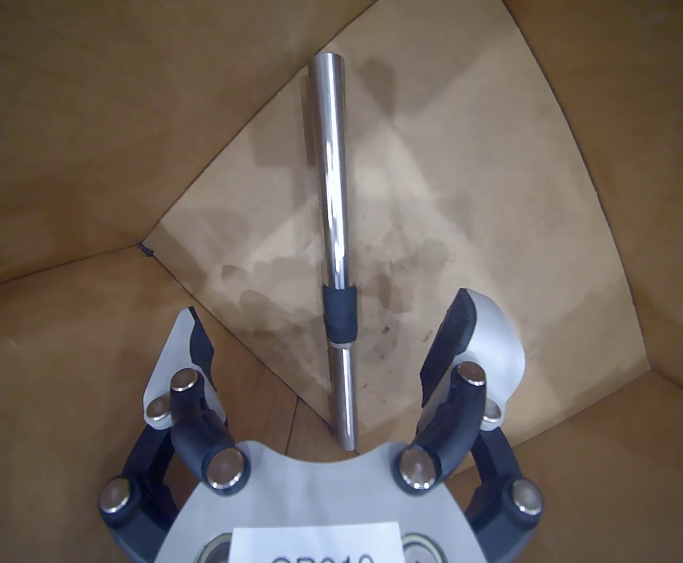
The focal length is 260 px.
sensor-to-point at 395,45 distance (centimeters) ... 12.4
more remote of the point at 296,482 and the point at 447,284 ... point at 447,284
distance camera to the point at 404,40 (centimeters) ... 12.3
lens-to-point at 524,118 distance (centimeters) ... 13.4
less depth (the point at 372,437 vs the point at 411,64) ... point at 411,64
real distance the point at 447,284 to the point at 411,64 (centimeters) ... 13.1
